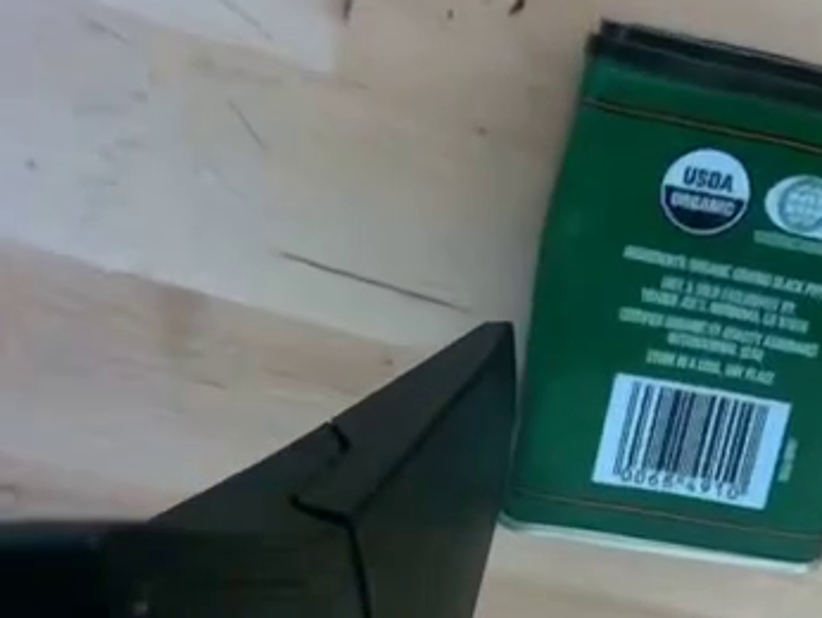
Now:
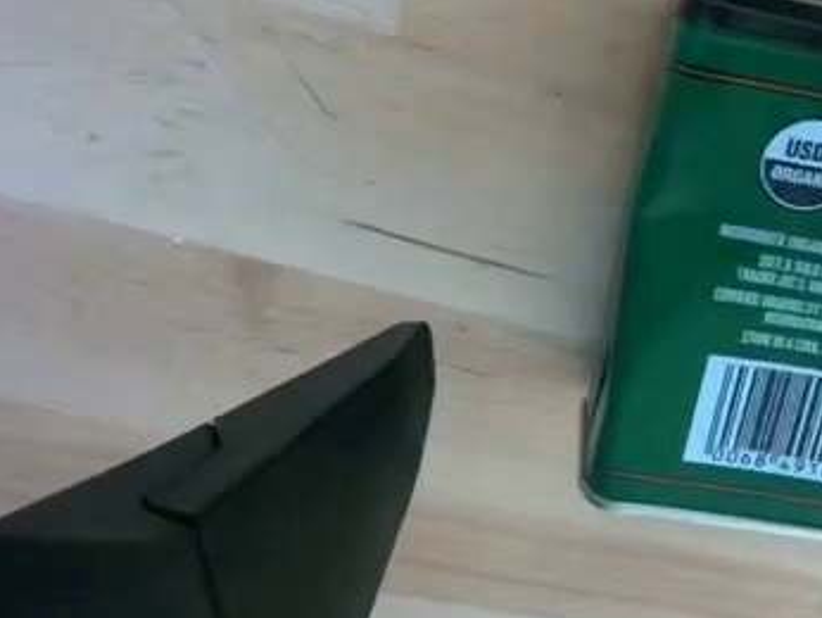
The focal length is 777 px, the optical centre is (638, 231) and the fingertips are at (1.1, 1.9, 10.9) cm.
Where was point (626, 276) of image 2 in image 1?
[535, 298]
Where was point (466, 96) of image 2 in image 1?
[395, 132]
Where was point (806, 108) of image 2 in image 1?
[701, 138]
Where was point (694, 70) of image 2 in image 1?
[599, 102]
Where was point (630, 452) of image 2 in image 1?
[542, 473]
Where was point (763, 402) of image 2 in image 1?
[669, 422]
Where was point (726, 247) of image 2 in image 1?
[631, 268]
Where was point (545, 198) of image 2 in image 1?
[468, 233]
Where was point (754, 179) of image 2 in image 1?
[655, 204]
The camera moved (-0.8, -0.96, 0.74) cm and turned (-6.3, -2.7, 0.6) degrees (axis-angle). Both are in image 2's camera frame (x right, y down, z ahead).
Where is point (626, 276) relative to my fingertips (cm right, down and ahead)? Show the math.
In image 1: (535, 298)
Lens distortion: small
Without the rotation = (535, 298) rotated by (6.3, 2.7, -0.6) degrees = (573, 213)
Shift in y = 213 - 276 = -63 px
Pixels from centre = 213 - 231 = -18 px
Depth = (focal length * move down - pixels from centre * move ahead) / shift = (777 * (-0.96) - (-18) * 0.74) / (-63) = (-745.92 - (-13.32)) / (-63) = -732.6 / (-63) = 11.6 cm
Right of the camera = (x - centre x) * depth / focal length = (626 - 638) * 11.6 / 777 = -0.2 cm
Down from the camera = (y - centre y) * depth / focal length = (276 - 231) * 11.6 / 777 = 0.7 cm
From the fingertips = (right, down, depth) - fingertips = (-0.2, 0.7, 11.6) - (1.1, 1.9, 10.9) = (-1.3, -1.2, 0.7) cm
If I closed now, would that point be between the fingertips? maybe
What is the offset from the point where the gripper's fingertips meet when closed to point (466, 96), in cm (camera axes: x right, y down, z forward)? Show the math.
In image 1: (395, 132)
Lens distortion: small
Without the rotation = (395, 132) rotated by (6.3, 2.7, -0.6) degrees = (429, 48)
Shift in y = 48 - 96 = -48 px
Pixels from centre = 48 - 231 = -183 px
Depth = (focal length * move down - pixels from centre * move ahead) / shift = (777 * (-0.96) - (-183) * 0.74) / (-48) = (-745.92 - (-135.42)) / (-48) = -610.5 / (-48) = 12.7 cm
Right of the camera = (x - centre x) * depth / focal length = (466 - 638) * 12.7 / 777 = -2.8 cm
Down from the camera = (y - centre y) * depth / focal length = (96 - 231) * 12.7 / 777 = -2.2 cm
From the fingertips = (right, down, depth) - fingertips = (-2.8, -2.2, 12.7) - (1.1, 1.9, 10.9) = (-3.9, -4.1, 1.8) cm
If I closed now, would that point be between the fingertips? no
